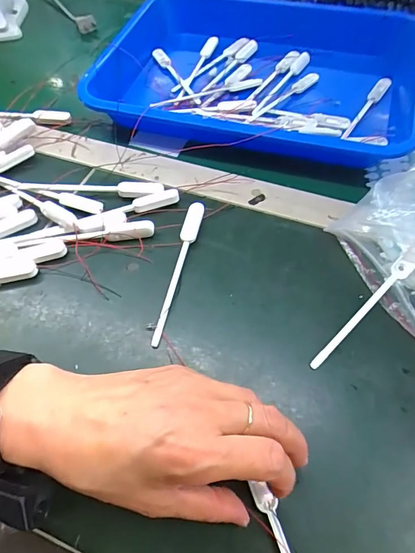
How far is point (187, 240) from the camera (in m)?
0.335
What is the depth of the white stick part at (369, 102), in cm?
45.3
